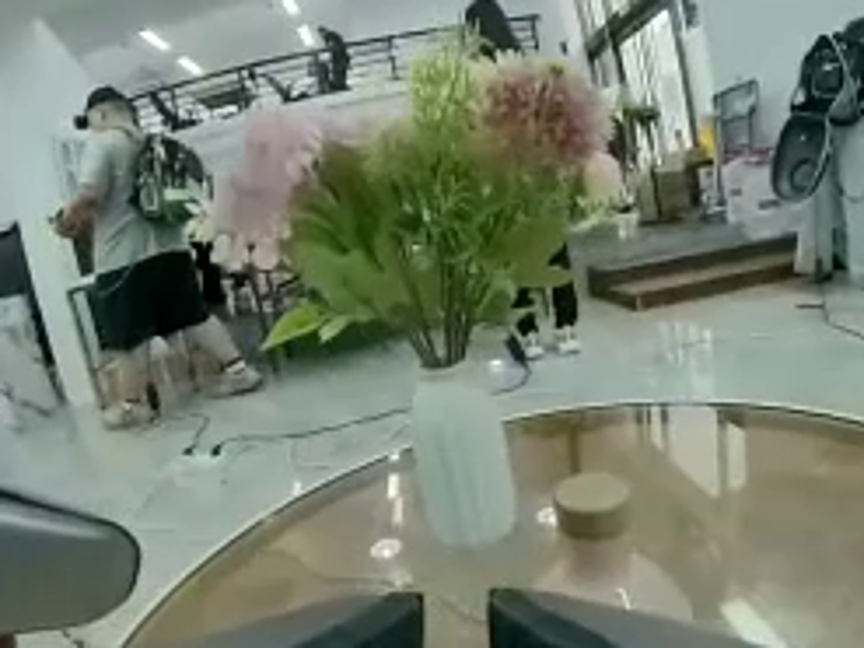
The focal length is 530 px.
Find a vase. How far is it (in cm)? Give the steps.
Location: (459, 457)
Edge pixels: (418, 464), (508, 449)
Apparent size = sqrt((508 - 418)^2 + (464 - 449)^2) = 91 px
Actual size ≈ 5.8 cm
Depth = focal length * actual size / apparent size = 530 * 5.8 / 91 = 33.8 cm
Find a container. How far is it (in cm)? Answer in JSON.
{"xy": [589, 506], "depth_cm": 18.4}
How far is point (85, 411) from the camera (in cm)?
280.8
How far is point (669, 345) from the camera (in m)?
2.093
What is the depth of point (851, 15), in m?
2.620
